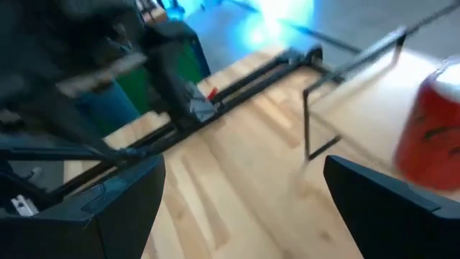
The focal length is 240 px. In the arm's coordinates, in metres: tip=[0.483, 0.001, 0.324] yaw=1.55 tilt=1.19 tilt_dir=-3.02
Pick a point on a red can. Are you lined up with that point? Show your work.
Red can: at (431, 133)
Spot straight below the gripper: below the image
Offset right in the image ≈ 0.132 m
Offset up in the image ≈ 0.069 m
Image right, in the arm's axes = (cos(yaw), sin(yaw)) = (cos(1.55), sin(1.55)) = (0.021, 1.000)
Image up, in the arm's axes = (-sin(yaw), cos(yaw)) = (-1.000, 0.021)
Move = offset right × image right + offset up × image up = 0.132 × (0.021, 1.000) + 0.069 × (-1.000, 0.021) = (-0.066, 0.133) m
New position = tip + move = (0.483, 0.001) + (-0.066, 0.133) = (0.417, 0.134) m
Distance to move = √((-0.066)² + 0.133²) = 0.148 m
Lined up (within 0.02 m)? 0.148 ≥ 0.02, so no
